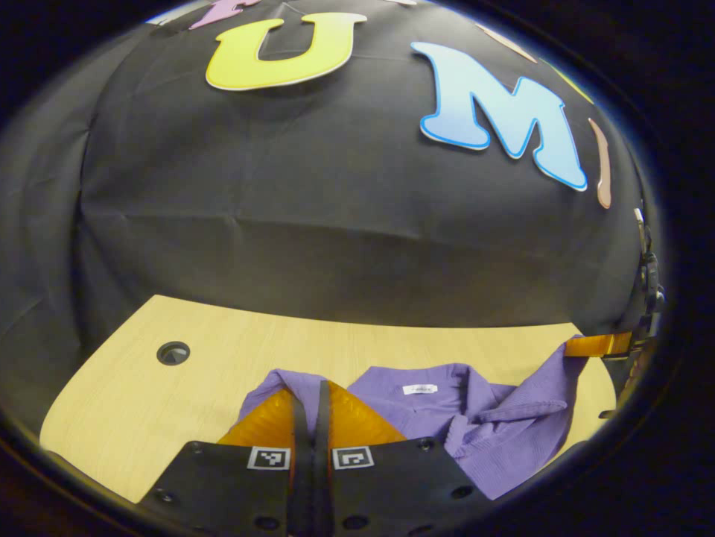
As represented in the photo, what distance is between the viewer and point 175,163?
32.7 cm

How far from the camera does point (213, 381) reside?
0.24m

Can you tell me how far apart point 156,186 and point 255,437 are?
0.54 m

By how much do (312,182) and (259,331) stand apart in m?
0.29

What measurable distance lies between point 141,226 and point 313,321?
46.5 centimetres

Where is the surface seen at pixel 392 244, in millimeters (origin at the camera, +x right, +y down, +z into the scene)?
(58, -45, 390)

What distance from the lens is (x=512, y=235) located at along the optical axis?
0.39 metres

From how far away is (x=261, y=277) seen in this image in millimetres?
406

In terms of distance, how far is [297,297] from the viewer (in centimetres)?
42.2

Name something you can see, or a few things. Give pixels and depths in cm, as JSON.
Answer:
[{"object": "shirt", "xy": [430, 403], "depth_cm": 28.0}, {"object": "worktop", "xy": [147, 403], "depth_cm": 16.6}]

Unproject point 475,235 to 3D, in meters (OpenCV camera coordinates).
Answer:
(0.215, -0.066, 0.388)

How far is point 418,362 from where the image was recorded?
360 mm

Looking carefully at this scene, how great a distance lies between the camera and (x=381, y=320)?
45.2cm

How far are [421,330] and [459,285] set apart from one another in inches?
4.85

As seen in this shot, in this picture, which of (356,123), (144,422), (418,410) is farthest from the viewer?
(356,123)

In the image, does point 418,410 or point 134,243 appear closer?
point 418,410

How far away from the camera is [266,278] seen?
1.336ft

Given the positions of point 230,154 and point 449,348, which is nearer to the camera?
point 230,154
